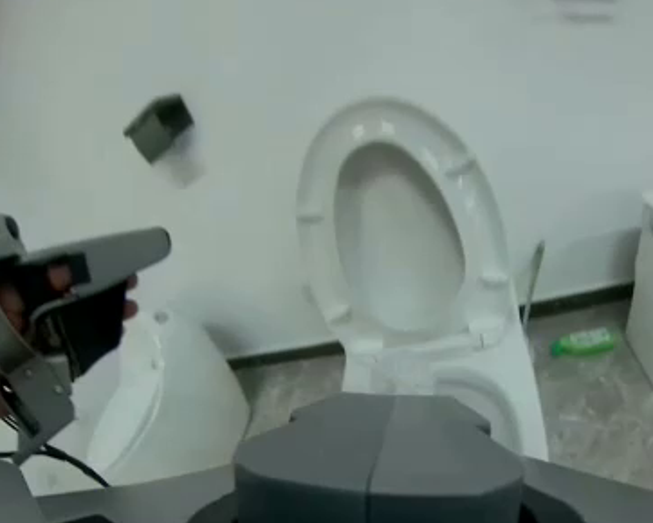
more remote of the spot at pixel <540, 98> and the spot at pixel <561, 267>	The spot at pixel <561, 267>
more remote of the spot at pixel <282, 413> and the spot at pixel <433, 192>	The spot at pixel <282, 413>
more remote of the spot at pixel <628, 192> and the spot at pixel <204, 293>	The spot at pixel <204, 293>
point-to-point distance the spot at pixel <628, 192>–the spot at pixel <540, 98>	424 millimetres
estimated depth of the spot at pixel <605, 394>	475 millimetres
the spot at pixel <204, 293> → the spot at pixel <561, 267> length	1324 millimetres
